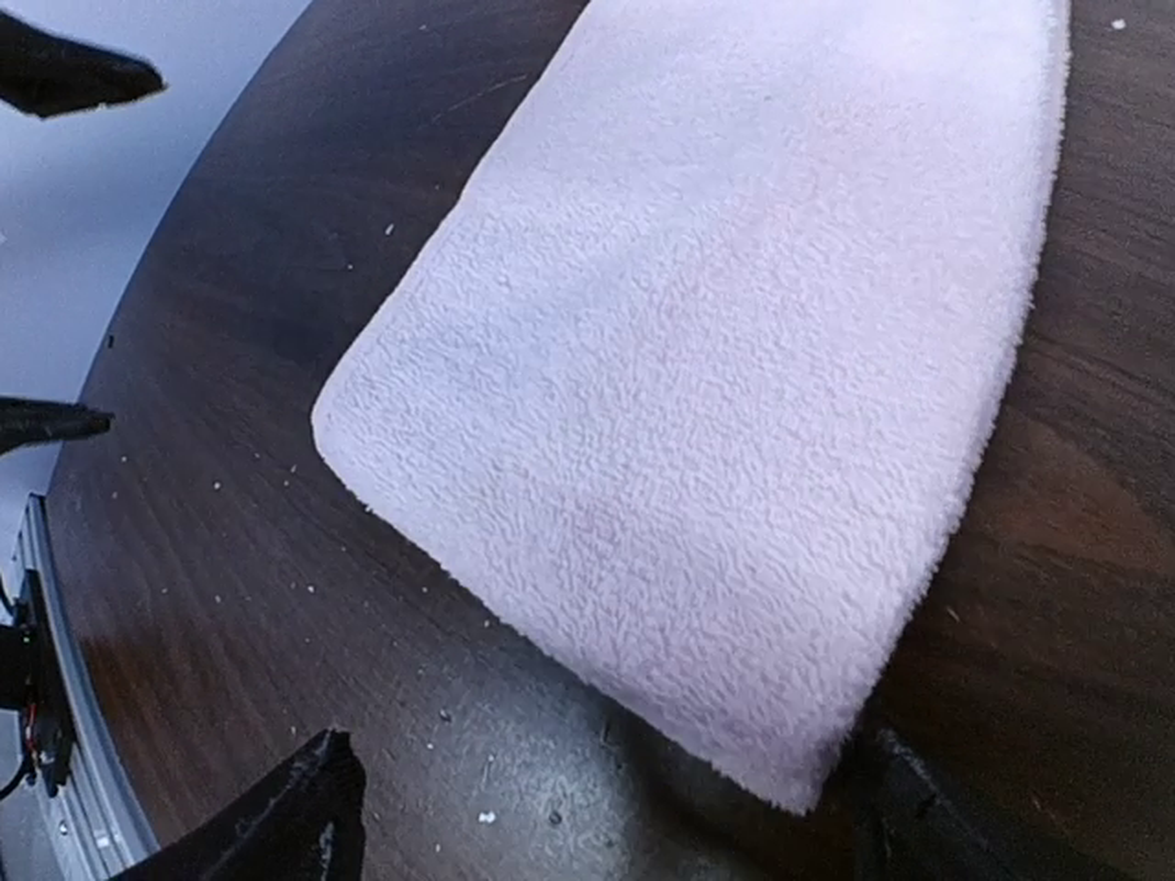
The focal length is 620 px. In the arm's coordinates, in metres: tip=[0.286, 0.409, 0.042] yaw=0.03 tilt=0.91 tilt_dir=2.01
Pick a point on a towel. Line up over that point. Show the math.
Towel: pixel (674, 390)
Going straight down, the gripper lands at: (667, 753)
Error right in the image ≈ 0.013 m
Error up in the image ≈ 0.069 m
Image right, in the arm's axes = (cos(yaw), sin(yaw)) = (cos(0.03), sin(0.03)) = (1.000, 0.030)
Image up, in the arm's axes = (-sin(yaw), cos(yaw)) = (-0.030, 1.000)
Move = error right × image right + error up × image up = 0.013 × (1.000, 0.030) + 0.069 × (-0.030, 1.000) = (0.011, 0.069) m
Target = tip + move = (0.286, 0.409) + (0.011, 0.069) = (0.297, 0.478) m
Length of the move = √(0.011² + 0.069²) = 0.070 m
Lined up already (within 0.02 m)? 0.070 ≥ 0.02, so no
